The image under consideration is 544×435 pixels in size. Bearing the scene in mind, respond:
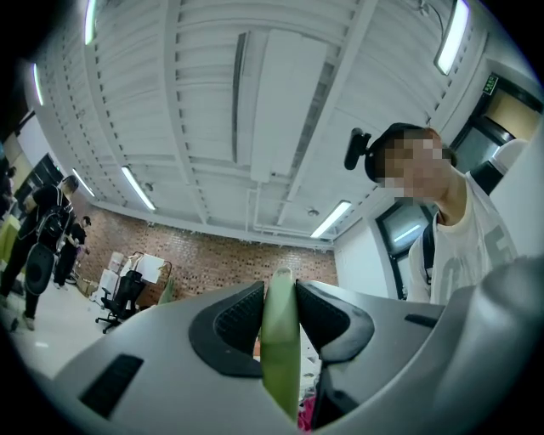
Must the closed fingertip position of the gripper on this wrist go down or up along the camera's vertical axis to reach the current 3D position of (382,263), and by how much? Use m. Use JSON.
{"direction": "down", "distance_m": 0.776}

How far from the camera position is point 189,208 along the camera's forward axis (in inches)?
110.46

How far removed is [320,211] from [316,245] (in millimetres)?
1058

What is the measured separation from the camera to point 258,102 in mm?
947

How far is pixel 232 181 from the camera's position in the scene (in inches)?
85.56

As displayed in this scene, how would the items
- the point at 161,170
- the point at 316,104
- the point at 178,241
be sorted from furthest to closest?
the point at 178,241 > the point at 161,170 > the point at 316,104

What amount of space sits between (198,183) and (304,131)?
207.1 cm

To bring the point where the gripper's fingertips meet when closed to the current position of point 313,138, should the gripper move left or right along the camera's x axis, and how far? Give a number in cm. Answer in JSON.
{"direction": "right", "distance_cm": 41.3}

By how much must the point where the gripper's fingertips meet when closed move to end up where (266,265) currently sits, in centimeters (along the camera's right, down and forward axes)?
(-25.8, 105.5, 270.0)

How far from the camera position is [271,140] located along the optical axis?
1.260 metres

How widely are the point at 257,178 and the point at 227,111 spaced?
94.0 cm

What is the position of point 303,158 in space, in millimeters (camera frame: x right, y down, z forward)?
(339, -780, 1604)

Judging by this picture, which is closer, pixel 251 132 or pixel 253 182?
pixel 251 132

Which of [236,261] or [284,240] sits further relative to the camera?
[284,240]

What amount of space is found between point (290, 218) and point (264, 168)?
1.636m

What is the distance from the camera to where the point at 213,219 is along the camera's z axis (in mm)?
3174

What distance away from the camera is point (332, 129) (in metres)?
1.387

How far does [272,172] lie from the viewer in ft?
5.216

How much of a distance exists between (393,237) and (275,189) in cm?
250.7

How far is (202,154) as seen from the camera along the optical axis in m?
1.718

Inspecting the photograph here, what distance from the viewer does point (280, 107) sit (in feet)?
3.230

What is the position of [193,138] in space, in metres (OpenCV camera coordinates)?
(-1.215, -1.144, 1.490)

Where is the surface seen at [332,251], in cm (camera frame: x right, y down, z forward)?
(154.7, 98.2, 337.2)

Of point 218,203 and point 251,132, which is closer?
point 251,132

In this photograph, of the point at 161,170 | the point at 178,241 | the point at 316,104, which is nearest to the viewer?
the point at 316,104

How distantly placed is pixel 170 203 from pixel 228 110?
2.730 m

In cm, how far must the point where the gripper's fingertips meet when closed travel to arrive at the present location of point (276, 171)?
160.3
